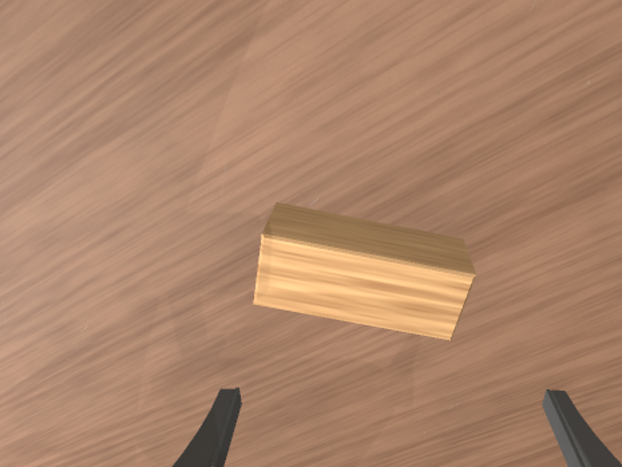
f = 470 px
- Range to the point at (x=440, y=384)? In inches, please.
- 10.8 inches.
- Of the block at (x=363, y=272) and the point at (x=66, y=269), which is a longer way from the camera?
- The point at (x=66, y=269), it's more distant.
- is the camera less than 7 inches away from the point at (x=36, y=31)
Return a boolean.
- false
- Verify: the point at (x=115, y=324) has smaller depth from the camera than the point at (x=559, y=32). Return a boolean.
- false
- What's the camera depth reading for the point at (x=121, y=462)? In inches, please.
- It's 13.3 inches away.
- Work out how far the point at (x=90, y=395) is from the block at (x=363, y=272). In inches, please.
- About 8.3 inches, straight-line.
